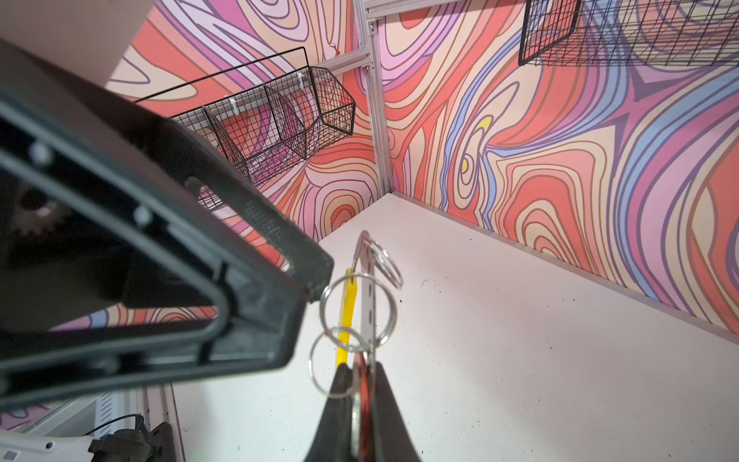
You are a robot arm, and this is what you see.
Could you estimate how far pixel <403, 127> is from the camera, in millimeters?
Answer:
735 millimeters.
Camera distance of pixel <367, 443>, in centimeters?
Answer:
6 centimeters.
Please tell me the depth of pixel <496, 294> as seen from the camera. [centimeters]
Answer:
51 centimeters.
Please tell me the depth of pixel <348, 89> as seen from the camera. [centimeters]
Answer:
68 centimeters.
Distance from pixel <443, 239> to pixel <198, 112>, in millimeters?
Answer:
587 millimeters.
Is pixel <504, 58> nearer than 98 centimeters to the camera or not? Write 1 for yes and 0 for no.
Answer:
1
